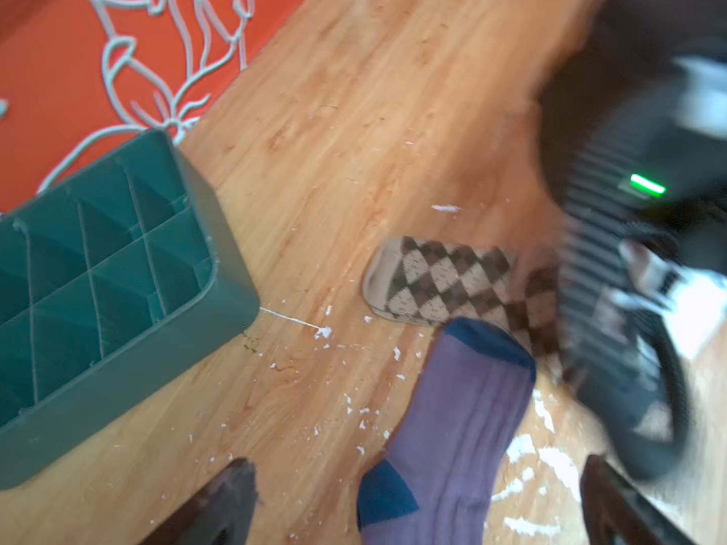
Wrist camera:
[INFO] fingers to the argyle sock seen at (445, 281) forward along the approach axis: 0.236m
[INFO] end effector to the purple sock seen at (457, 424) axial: 0.132m
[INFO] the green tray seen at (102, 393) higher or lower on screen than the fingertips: higher
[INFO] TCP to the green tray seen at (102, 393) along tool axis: 0.163m
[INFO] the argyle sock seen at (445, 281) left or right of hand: right
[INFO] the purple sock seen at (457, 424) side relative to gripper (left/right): right
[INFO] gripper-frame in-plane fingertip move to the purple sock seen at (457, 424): right 0.037m, down 0.129m
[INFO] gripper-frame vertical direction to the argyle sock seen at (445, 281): down
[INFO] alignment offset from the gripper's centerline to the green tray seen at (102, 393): left 0.265m, down 0.125m
